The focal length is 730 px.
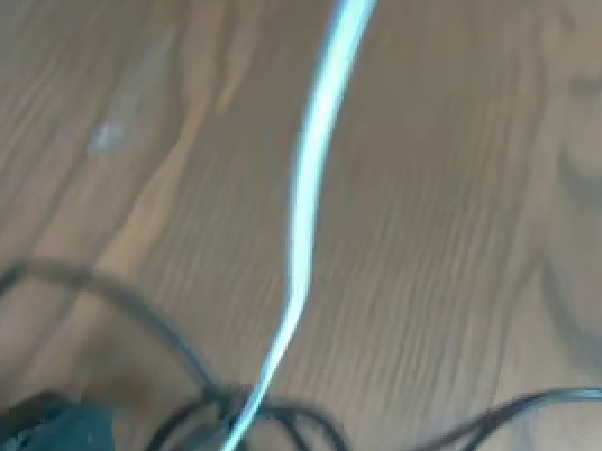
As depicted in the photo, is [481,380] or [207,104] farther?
[207,104]

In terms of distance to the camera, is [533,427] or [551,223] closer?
[533,427]

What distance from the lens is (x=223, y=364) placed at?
32.6 centimetres

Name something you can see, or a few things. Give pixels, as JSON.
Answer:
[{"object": "white cable", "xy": [324, 144]}]

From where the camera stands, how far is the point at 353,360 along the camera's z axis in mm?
330

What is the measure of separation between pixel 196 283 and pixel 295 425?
7.7cm

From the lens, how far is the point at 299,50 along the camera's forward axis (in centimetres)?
41.3

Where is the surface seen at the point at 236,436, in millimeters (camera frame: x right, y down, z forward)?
(-24, 85, 312)

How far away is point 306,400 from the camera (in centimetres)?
32.0

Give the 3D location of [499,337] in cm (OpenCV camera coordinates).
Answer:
(9.4, 5.4, 33.9)

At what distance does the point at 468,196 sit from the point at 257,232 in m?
0.110

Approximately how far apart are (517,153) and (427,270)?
0.093 meters

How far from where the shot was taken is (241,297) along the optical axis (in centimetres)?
34.1

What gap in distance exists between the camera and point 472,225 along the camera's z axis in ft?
1.206

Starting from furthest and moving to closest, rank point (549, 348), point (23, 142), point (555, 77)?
point (555, 77) → point (23, 142) → point (549, 348)

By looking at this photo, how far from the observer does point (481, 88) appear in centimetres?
41.3

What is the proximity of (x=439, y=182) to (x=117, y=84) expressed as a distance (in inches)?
6.74

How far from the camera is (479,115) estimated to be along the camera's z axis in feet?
1.321
